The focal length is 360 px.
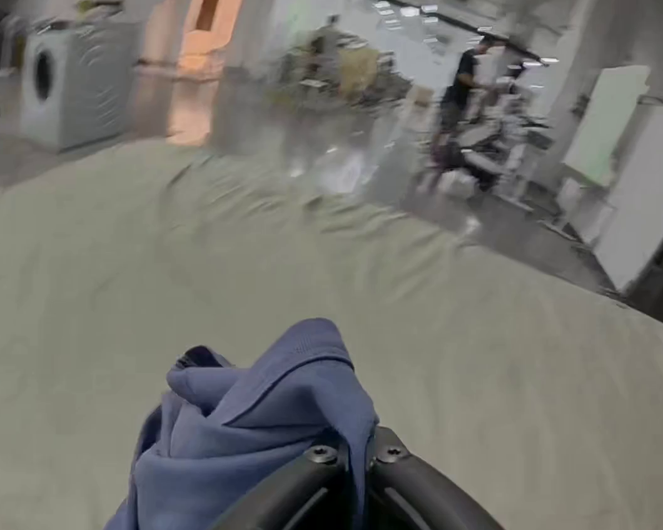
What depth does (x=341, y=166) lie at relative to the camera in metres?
3.144

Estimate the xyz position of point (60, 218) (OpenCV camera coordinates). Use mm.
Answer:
(-512, -91, 547)

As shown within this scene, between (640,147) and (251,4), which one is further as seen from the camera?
(251,4)

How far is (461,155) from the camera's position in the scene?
11.802 feet

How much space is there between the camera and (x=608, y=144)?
2.853m

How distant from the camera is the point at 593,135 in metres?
3.196

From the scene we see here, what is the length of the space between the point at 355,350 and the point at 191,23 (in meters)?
7.786

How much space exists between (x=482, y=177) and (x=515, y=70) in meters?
1.286

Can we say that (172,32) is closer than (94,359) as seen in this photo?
No

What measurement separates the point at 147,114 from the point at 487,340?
3.779 meters

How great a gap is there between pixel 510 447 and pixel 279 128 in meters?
3.940

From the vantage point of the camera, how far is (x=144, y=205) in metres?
0.659

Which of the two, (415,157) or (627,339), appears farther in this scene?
(415,157)

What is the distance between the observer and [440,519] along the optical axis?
6.1 centimetres

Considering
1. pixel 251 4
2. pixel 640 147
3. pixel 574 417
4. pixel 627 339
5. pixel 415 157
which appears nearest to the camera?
pixel 574 417

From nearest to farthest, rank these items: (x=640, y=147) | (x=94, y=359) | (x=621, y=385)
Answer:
(x=94, y=359) → (x=621, y=385) → (x=640, y=147)

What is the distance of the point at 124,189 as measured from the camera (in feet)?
2.279

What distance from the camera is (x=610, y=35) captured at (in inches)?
147.10

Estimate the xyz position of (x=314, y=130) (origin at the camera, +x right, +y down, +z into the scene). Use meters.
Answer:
(-0.214, -1.623, 4.123)

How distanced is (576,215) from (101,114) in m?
4.780

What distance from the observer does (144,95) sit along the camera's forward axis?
3.795 meters

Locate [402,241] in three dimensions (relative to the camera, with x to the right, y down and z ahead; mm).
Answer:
(167, -56, 827)

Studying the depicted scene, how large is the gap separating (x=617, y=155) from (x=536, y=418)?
13.155ft
